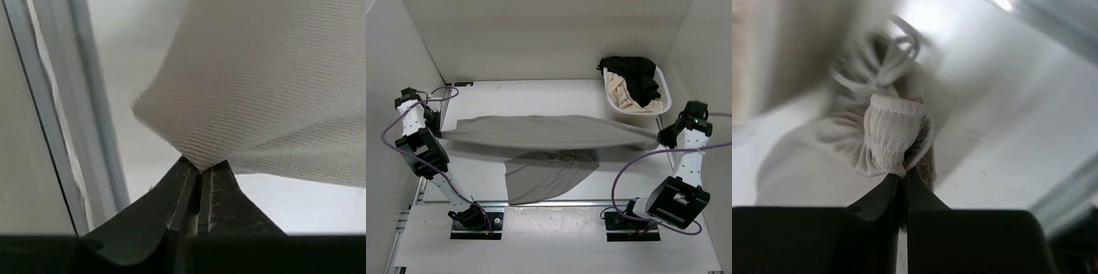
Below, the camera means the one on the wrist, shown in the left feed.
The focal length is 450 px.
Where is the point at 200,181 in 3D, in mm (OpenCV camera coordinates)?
(5, 11, 116)

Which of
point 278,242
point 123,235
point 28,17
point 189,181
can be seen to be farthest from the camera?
point 28,17

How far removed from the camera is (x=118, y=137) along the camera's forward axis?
27.9cm

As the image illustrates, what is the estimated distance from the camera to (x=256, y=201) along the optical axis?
0.994 ft

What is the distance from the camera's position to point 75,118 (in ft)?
0.930

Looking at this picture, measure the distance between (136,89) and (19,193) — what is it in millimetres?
110

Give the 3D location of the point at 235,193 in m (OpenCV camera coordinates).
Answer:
(0.013, 0.013, 0.106)

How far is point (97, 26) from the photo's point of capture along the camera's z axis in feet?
0.762

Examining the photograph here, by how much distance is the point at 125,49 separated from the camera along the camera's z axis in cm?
23.9

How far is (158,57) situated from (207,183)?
0.139 metres

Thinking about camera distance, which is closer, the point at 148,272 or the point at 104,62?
the point at 148,272

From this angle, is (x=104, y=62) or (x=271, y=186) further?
(x=271, y=186)

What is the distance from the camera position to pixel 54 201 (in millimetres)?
342

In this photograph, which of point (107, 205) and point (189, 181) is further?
point (107, 205)

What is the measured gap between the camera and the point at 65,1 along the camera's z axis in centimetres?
22.6

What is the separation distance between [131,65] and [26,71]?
7.9cm

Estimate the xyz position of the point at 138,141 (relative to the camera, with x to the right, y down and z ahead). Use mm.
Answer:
(-26, 2, 279)

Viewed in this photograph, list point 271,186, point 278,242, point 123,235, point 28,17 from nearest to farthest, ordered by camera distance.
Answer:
point 278,242 → point 123,235 → point 28,17 → point 271,186

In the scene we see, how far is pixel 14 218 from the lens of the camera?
29.3 cm

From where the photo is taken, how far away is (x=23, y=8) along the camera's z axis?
233 millimetres

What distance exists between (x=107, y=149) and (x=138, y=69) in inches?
2.63

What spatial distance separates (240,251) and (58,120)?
0.892ft

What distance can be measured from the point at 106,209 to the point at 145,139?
0.076m
